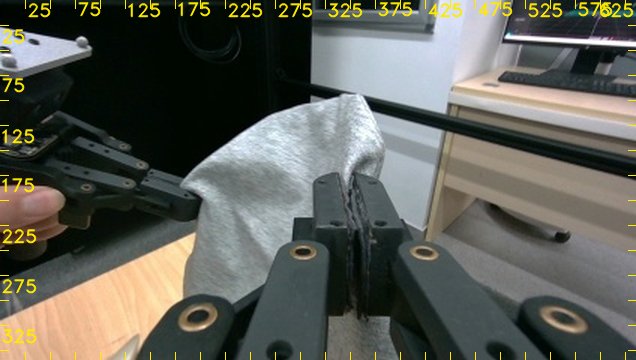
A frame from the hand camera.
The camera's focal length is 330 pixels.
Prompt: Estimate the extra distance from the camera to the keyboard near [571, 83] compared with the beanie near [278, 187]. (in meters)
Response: 0.959

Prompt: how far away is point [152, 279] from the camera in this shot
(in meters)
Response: 0.531

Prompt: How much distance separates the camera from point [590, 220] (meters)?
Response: 1.041

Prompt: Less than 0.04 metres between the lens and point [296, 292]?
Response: nope

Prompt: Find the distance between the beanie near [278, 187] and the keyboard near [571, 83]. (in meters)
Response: 1.371

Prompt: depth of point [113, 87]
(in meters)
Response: 1.172

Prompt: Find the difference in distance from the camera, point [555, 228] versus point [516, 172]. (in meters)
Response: 0.359

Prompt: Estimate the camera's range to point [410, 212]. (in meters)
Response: 1.505

